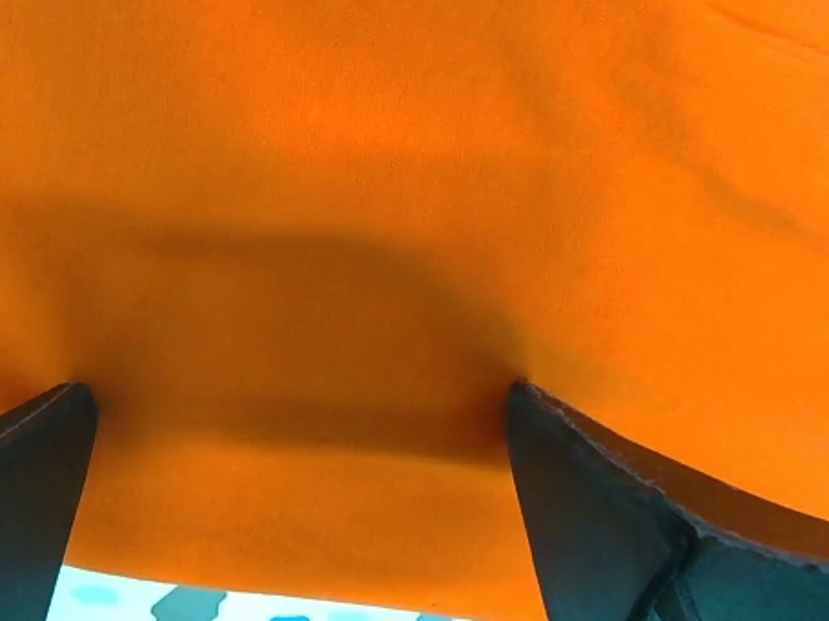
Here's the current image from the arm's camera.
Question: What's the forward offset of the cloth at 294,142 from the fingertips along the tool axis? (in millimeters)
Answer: About 23 mm along the axis.

